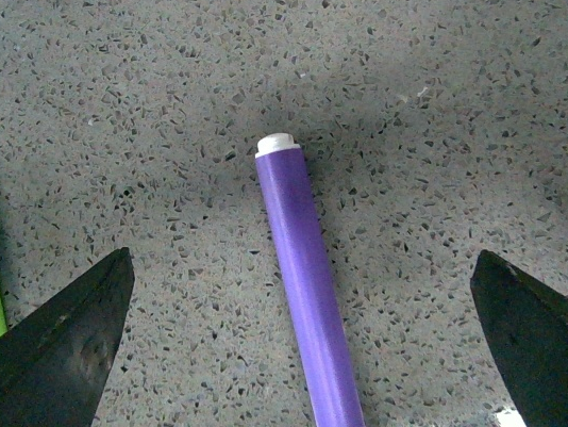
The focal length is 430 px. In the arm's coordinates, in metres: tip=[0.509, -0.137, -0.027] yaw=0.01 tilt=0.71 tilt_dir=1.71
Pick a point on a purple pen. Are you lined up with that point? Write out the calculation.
Purple pen: at (282, 168)
Going straight down, the gripper lands at: (296, 264)
Offset right in the picture ≈ -0.005 m
Offset up in the picture ≈ 0.029 m
Picture right, in the arm's axes = (cos(yaw), sin(yaw)) = (cos(0.01), sin(0.01)) = (1.000, 0.010)
Picture up, in the arm's axes = (-sin(yaw), cos(yaw)) = (-0.010, 1.000)
Move = offset right × picture right + offset up × picture up = -0.005 × (1.000, 0.010) + 0.029 × (-0.010, 1.000) = (-0.005, 0.029) m
New position = tip + move = (0.509, -0.137) + (-0.005, 0.029) = (0.504, -0.108) m
Length of the move = √((-0.005)² + 0.029²) = 0.029 m
Lined up (within 0.02 m)? 0.029 ≥ 0.02, so no
